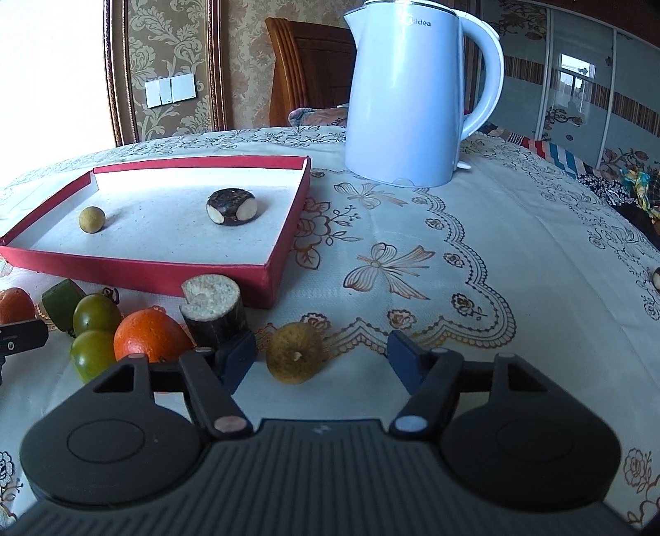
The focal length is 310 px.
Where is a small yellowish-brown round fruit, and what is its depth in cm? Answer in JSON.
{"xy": [295, 352], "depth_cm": 13.7}
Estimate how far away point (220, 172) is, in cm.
32.9
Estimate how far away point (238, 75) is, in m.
1.002
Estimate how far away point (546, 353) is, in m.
0.151
